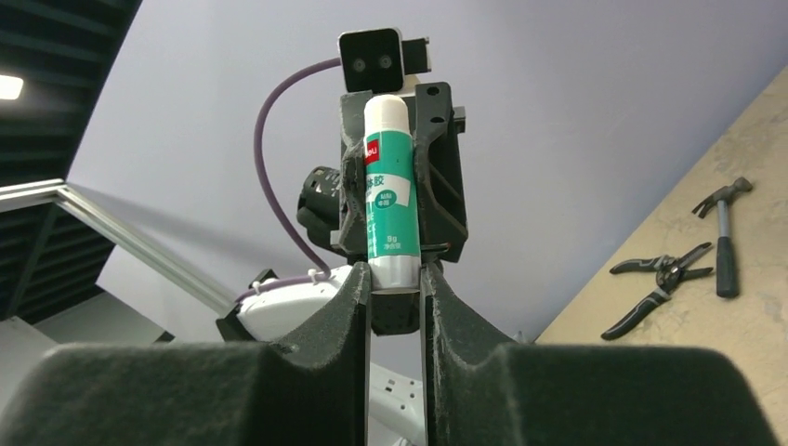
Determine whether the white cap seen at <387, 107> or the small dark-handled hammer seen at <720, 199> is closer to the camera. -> white cap
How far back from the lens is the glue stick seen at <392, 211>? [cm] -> 14.3
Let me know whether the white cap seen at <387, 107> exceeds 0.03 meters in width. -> No
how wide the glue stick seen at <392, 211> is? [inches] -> 0.7
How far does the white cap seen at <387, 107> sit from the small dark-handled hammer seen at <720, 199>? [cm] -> 52.1
